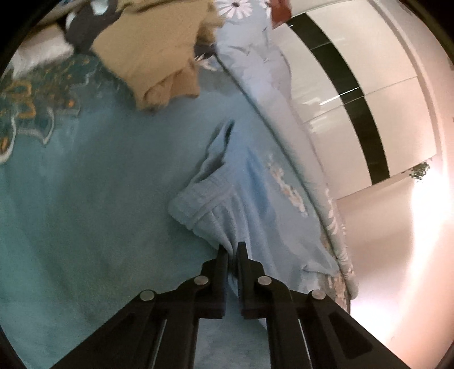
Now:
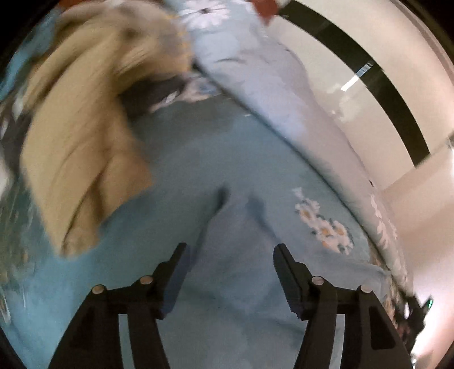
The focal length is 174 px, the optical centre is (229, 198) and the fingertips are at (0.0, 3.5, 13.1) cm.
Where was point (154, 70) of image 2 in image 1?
[205, 35]
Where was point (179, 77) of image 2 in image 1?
[208, 47]
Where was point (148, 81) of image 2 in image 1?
[199, 40]
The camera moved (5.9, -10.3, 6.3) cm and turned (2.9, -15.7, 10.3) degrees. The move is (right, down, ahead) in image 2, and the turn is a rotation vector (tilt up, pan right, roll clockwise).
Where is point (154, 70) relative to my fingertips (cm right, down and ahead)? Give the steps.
In image 1: (205, 35)
Lens distortion: large, but it has little effect on this depth
Without the rotation = (205, 35) rotated by (-2.9, 15.7, -10.3) degrees = (226, 56)
Parallax in x = 226 − 154 = 72 px
Pixels from centre = 226 − 229 = -3 px
Depth = (focal length × move right − pixels from centre × move ahead) / parallax = (174 × 5.9 − (-3) × 6.3) / 72 = (1026.6 − (-18.9)) / 72 = 1045.5 / 72 = 14.5 cm
Right of the camera ≈ -8.5 cm
Down from the camera ≈ -14.5 cm
Offset = (right, down, depth) − fingertips = (-8.5, -14.5, 14.5) − (0.0, 3.5, 13.1) = (-8.5, -18.0, 1.4) cm
Is that point where the fingertips would close? no
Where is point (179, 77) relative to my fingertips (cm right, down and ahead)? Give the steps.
In image 1: (208, 47)
Lens distortion: too large to triangulate
Depth ≈ 21.0 cm
Right of the camera ≈ -7.6 cm
Down from the camera ≈ -18.4 cm
Offset = (right, down, depth) − fingertips = (-7.6, -18.4, 21.0) − (0.0, 3.5, 13.1) = (-7.6, -21.9, 7.9) cm
Is that point where the fingertips would close? no
